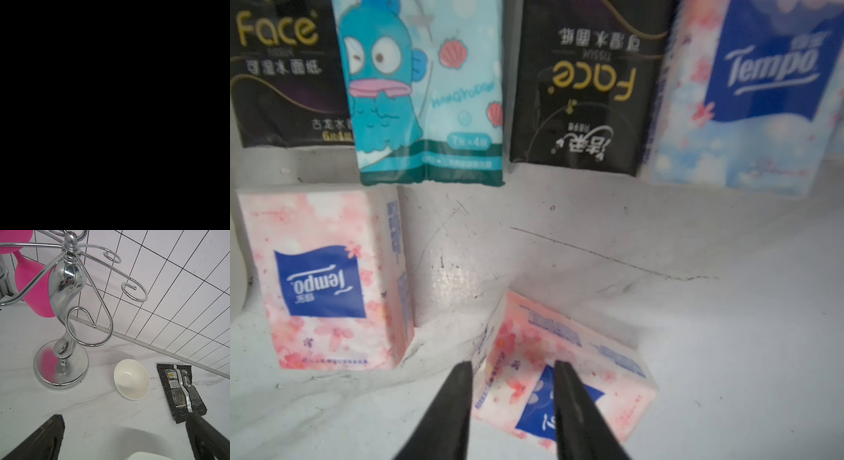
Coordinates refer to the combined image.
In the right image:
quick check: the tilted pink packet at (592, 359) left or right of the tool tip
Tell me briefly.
Relative to the end effector, the tilted pink packet at (592, 359) falls on the right.
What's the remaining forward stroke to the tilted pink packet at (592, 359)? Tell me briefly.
The approach-axis offset between the TCP and the tilted pink packet at (592, 359) is 0.007 m.
